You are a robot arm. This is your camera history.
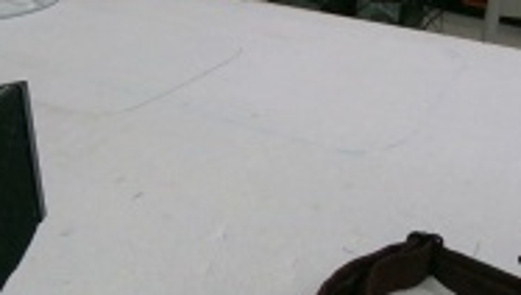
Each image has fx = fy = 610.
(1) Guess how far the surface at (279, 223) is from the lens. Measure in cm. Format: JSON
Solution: {"estimate_cm": 22.6}
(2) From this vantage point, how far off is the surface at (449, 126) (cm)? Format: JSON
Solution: {"estimate_cm": 29.6}
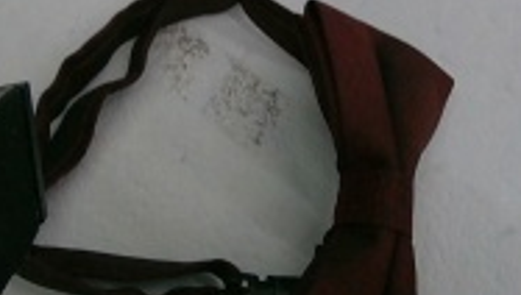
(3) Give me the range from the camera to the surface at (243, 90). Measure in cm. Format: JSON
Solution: {"estimate_cm": 19.3}
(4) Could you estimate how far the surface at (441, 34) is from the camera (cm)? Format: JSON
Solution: {"estimate_cm": 20.9}
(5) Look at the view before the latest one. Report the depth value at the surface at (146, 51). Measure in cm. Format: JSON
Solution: {"estimate_cm": 38.8}
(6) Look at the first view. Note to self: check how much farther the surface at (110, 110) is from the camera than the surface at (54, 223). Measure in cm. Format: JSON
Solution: {"estimate_cm": 8.5}
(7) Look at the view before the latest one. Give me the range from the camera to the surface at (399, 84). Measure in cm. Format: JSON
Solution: {"estimate_cm": 34.3}
